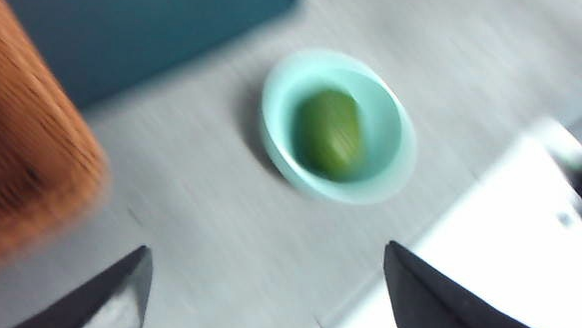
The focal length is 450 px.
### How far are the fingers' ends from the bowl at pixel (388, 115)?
around 0.282 m

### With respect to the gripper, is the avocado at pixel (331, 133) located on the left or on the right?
right

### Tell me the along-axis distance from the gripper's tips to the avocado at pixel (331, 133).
around 0.234 m

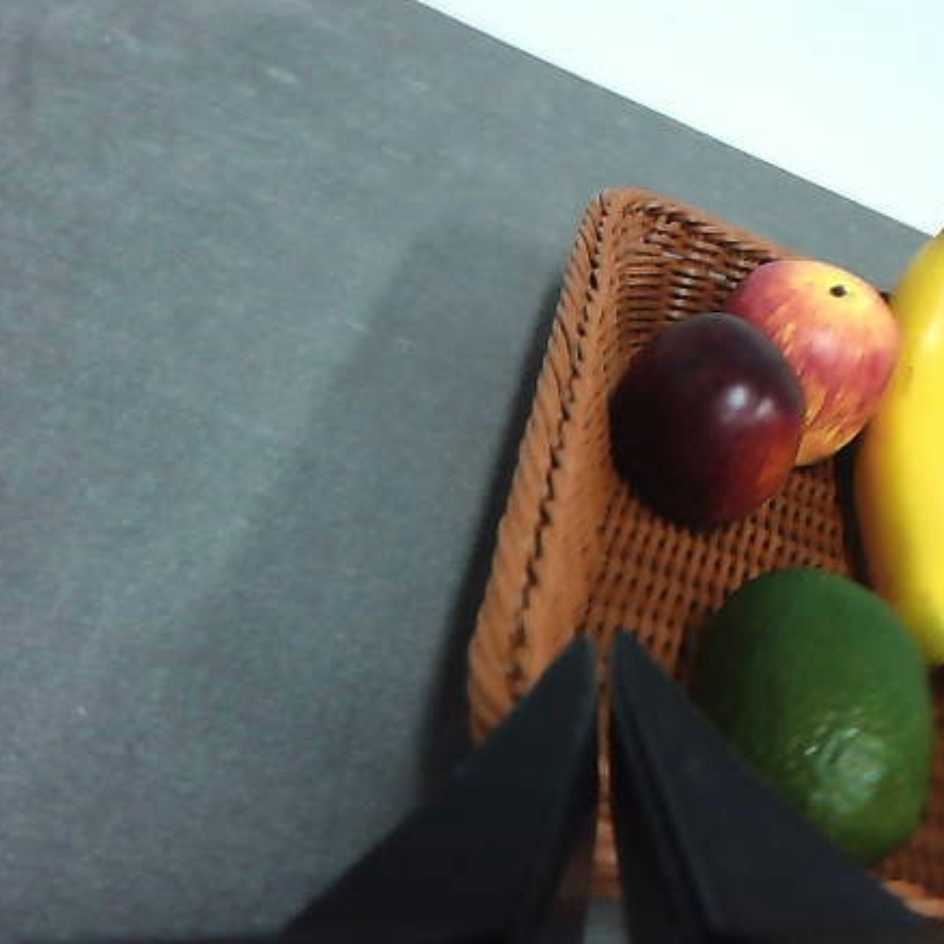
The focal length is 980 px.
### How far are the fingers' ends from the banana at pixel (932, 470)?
around 0.250 m

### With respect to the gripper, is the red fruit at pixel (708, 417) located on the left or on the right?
right

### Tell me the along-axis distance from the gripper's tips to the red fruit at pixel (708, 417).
around 0.179 m

